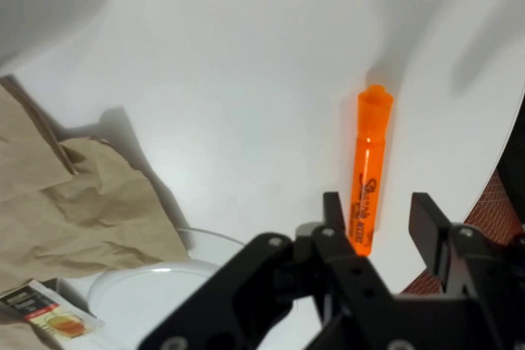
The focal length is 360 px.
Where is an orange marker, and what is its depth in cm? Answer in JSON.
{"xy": [370, 170], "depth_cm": 20.1}
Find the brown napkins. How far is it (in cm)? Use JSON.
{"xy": [94, 209], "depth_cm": 21.7}
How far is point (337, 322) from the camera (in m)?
0.09
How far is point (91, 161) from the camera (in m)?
0.20
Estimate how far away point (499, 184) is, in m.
0.66
